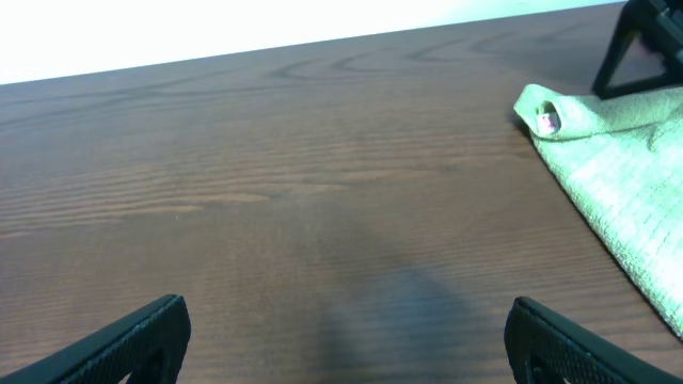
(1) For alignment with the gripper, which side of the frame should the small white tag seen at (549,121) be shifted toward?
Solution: left
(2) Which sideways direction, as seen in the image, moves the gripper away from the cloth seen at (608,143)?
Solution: left
